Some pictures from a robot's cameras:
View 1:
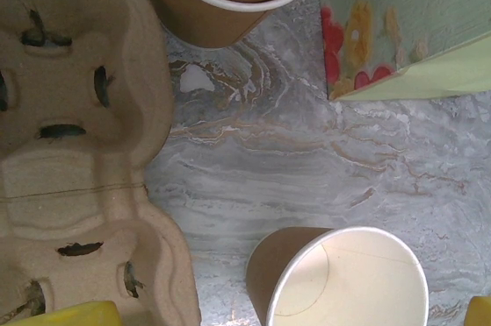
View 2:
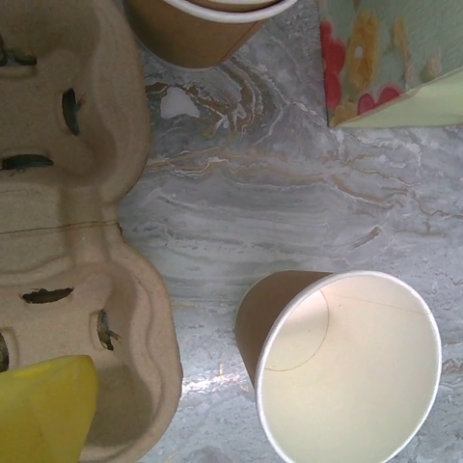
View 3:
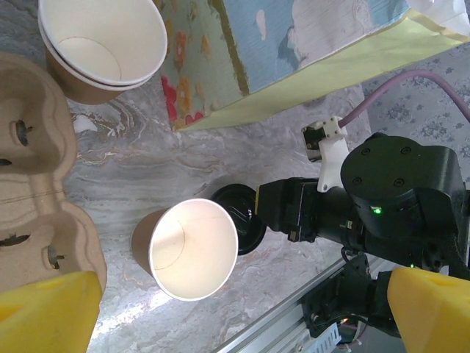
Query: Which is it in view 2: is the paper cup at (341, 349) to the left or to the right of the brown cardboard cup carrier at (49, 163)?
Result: right
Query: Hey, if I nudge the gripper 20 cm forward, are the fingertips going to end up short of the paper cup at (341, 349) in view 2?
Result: no
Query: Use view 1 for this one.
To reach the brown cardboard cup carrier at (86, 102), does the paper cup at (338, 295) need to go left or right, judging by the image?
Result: left
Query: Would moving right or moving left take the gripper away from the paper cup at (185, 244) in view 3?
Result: right
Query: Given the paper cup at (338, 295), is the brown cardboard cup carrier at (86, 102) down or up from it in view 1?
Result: up
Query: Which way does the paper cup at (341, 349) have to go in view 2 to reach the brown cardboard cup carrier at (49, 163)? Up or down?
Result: up
